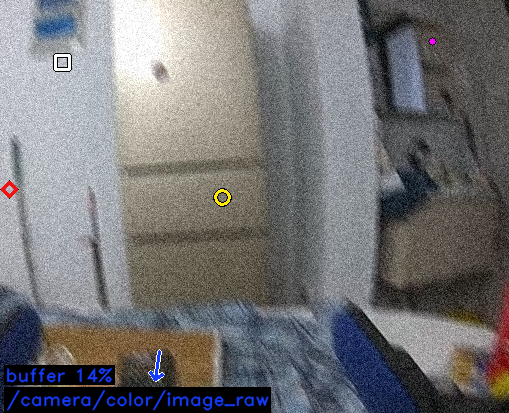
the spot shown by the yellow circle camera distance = 4.0 feet
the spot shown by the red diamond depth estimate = 5.0 feet
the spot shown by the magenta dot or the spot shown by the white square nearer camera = the spot shown by the white square
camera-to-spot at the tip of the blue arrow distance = 0.8 feet
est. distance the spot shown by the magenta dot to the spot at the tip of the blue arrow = 7.5 feet
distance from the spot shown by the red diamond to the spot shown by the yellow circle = 4.0 feet
